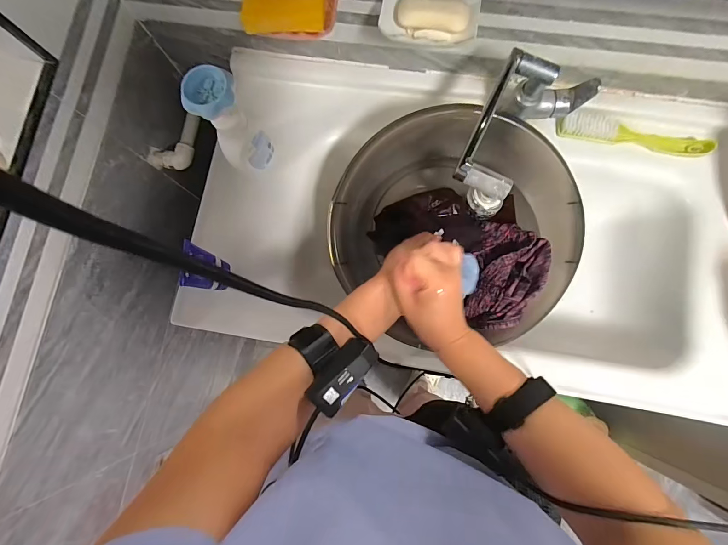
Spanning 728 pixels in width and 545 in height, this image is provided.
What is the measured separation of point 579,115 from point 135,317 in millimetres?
923

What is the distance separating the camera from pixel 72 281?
575 mm

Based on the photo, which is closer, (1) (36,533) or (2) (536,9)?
(2) (536,9)

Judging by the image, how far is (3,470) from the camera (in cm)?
51.9

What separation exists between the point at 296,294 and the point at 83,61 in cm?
49.4

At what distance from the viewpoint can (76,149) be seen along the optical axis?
551 millimetres

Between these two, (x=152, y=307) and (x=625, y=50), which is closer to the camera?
(x=625, y=50)

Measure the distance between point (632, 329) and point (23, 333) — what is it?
98.9 cm

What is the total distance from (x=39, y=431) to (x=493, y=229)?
0.825m

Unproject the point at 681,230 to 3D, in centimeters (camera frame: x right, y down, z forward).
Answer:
(54.5, -7.2, 59.4)

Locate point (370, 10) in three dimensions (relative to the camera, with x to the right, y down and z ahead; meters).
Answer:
(0.009, -0.390, 0.514)

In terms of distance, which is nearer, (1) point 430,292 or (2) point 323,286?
(1) point 430,292

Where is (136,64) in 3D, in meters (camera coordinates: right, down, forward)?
(-0.425, -0.389, 0.646)

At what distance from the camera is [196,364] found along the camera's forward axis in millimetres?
1017

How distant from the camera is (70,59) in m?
0.515

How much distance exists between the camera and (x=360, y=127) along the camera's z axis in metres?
0.637

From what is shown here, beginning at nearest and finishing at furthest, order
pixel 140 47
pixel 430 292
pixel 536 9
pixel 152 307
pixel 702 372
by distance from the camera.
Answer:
pixel 430 292, pixel 536 9, pixel 702 372, pixel 140 47, pixel 152 307

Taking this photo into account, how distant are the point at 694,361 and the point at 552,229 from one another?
0.981 ft

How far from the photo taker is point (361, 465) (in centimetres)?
30.6

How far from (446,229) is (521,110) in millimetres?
214

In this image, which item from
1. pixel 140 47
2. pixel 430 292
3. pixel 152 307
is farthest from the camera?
pixel 152 307

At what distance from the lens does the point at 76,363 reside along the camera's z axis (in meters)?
0.612

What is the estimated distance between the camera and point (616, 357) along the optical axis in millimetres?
608
